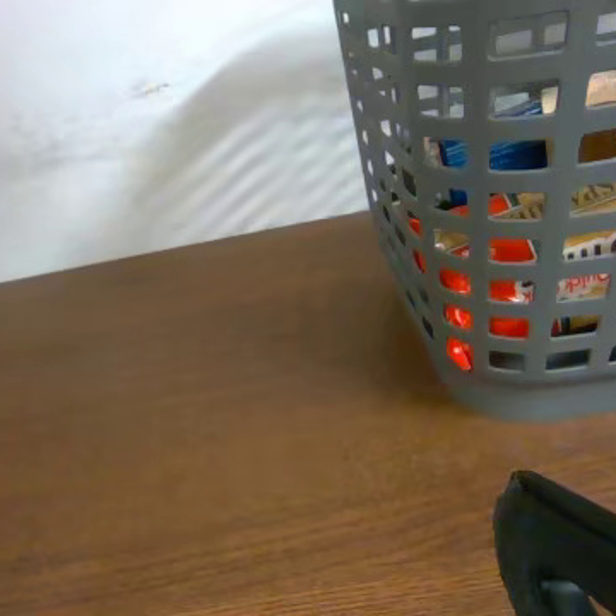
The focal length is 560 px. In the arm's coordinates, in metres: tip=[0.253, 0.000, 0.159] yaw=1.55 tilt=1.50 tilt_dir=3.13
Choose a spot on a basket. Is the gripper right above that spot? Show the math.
Basket: at (572, 197)
Where the gripper would land: below the image
Offset right in the image ~ 0.144 m
Offset up in the image ~ 0.160 m
Image right, in the arm's axes = (cos(yaw), sin(yaw)) = (cos(1.55), sin(1.55)) = (0.021, 1.000)
Image up, in the arm's axes = (-sin(yaw), cos(yaw)) = (-1.000, 0.021)
Move = offset right * image right + offset up * image up = 0.144 * (0.021, 1.000) + 0.160 * (-1.000, 0.021) = (-0.157, 0.147) m
Goal = tip + move = (0.253, 0.000) + (-0.157, 0.147) = (0.096, 0.147) m
Distance to move = sqrt((-0.157)**2 + 0.147**2) = 0.215 m
Lined up (within 0.02 m)? 0.215 >= 0.02, so no
